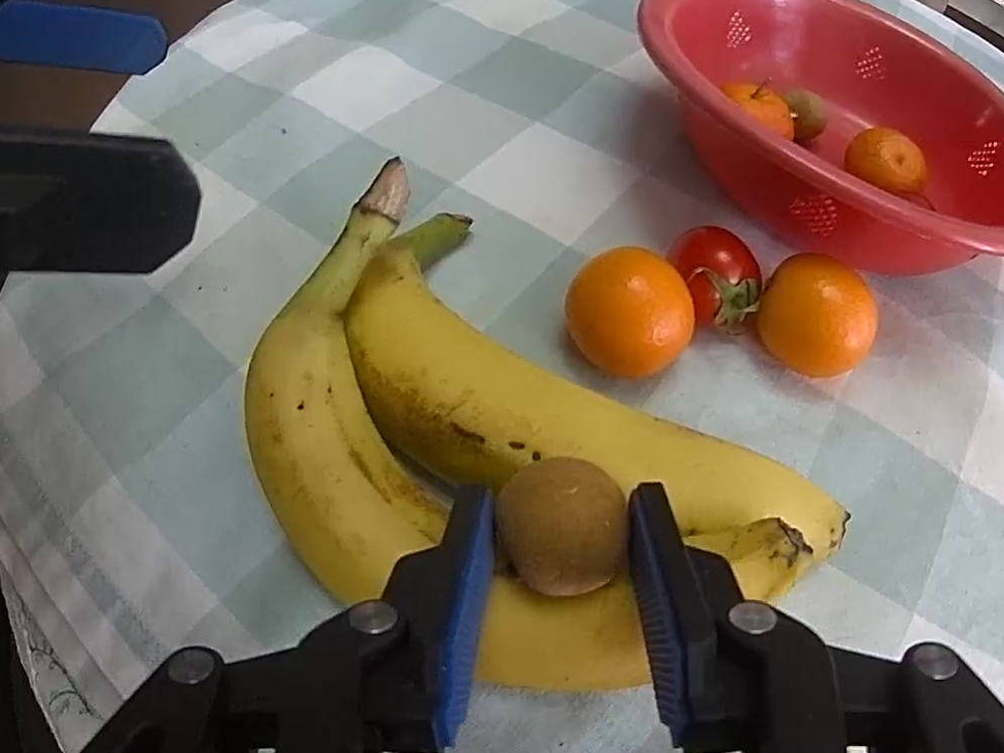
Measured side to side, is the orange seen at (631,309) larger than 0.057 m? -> No.
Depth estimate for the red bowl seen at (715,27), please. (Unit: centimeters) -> 25.6 cm.
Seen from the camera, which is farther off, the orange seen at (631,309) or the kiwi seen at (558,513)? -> The orange.
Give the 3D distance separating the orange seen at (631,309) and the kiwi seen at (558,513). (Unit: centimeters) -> 7.2 cm.
